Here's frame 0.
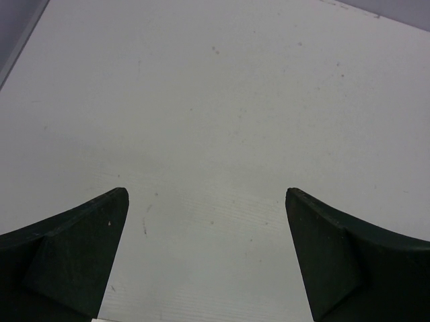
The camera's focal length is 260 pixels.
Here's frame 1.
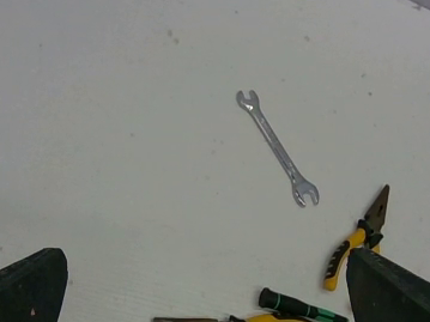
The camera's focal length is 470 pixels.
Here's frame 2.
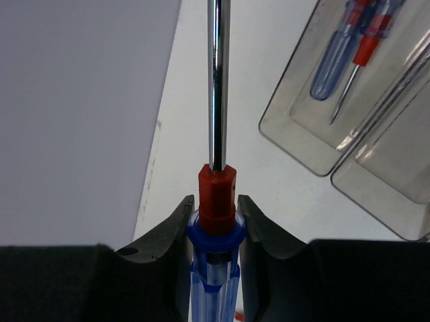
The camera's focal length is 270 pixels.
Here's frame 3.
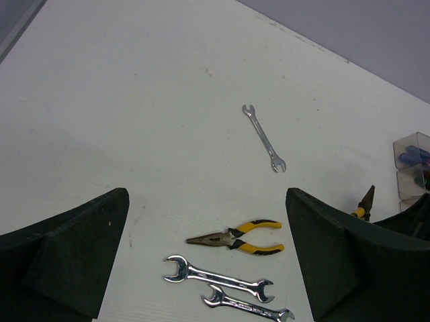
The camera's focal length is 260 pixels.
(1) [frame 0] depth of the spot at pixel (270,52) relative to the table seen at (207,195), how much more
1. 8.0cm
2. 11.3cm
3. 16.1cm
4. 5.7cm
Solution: 2. 11.3cm
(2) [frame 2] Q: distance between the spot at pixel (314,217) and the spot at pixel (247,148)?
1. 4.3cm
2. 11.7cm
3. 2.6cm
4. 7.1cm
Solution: 2. 11.7cm
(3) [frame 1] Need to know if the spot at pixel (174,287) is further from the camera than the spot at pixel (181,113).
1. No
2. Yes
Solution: 1. No
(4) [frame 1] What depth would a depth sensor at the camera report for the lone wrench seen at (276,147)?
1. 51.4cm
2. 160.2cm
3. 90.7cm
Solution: 1. 51.4cm
